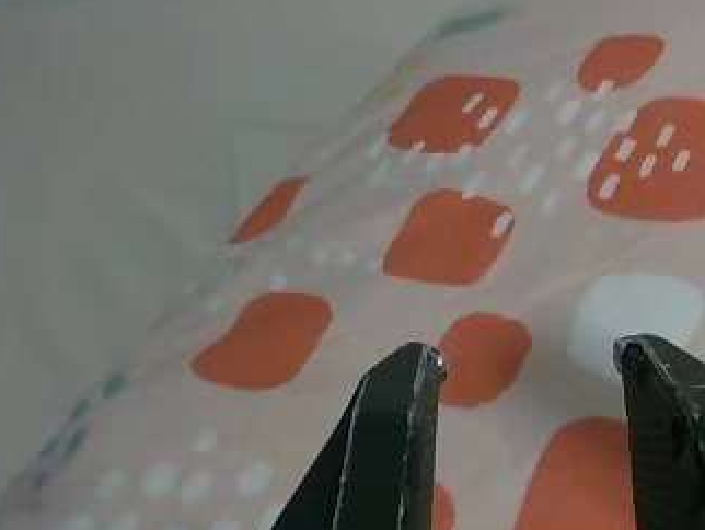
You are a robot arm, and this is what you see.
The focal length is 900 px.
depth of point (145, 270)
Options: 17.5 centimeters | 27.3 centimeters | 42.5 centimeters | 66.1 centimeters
66.1 centimeters
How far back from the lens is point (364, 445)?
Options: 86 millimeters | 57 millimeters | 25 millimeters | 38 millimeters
86 millimeters
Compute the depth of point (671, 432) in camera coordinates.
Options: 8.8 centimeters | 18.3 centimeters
8.8 centimeters
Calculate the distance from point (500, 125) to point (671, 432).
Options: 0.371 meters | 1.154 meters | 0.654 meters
0.371 meters
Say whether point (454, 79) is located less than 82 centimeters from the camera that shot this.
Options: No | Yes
Yes
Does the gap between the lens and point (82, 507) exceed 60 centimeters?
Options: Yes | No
No
